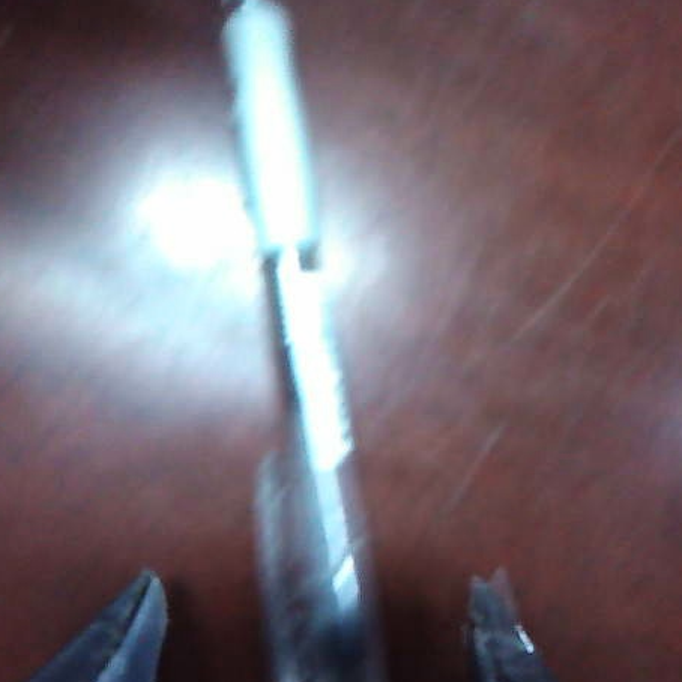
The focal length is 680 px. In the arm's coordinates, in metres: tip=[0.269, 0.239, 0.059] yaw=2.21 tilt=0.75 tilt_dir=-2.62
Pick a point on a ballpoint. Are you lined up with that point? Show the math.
Ballpoint: pixel (299, 422)
Going straight down, the gripper lands at: (311, 577)
Gap right in the image ≈ -0.003 m
Gap up in the image ≈ 0.025 m
Image right, in the arm's axes = (cos(yaw), sin(yaw)) = (cos(2.21), sin(2.21)) = (-0.597, 0.803)
Image up, in the arm's axes = (-sin(yaw), cos(yaw)) = (-0.803, -0.597)
Move = gap right × image right + gap up × image up = -0.003 × (-0.597, 0.803) + 0.025 × (-0.803, -0.597) = (-0.018, -0.017) m
Target = tip + move = (0.269, 0.239) + (-0.018, -0.017) = (0.251, 0.222) m
Length of the move = √((-0.018)² + (-0.017)²) = 0.025 m
Lined up (within 0.02 m)? 0.025 ≥ 0.02, so no
